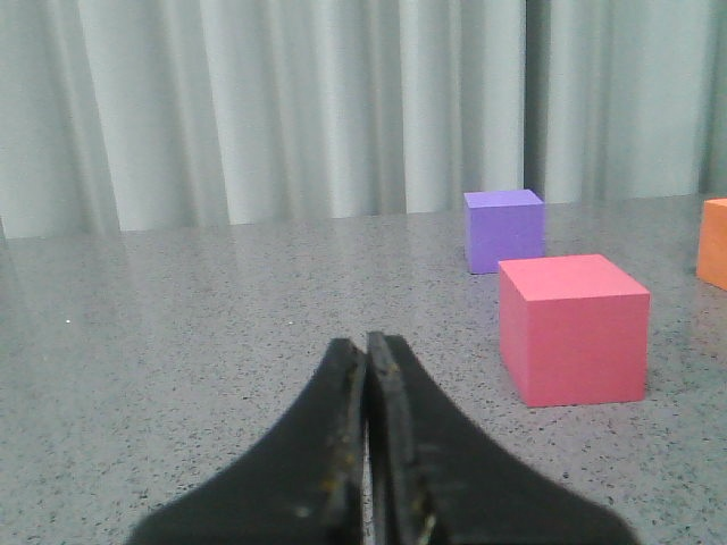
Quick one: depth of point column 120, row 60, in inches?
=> 26.6in
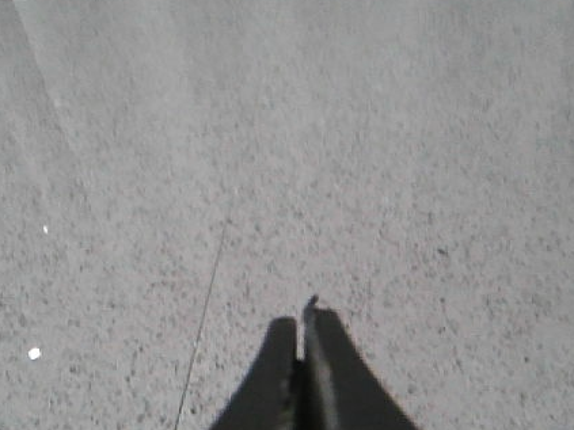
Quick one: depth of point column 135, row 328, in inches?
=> 13.3in
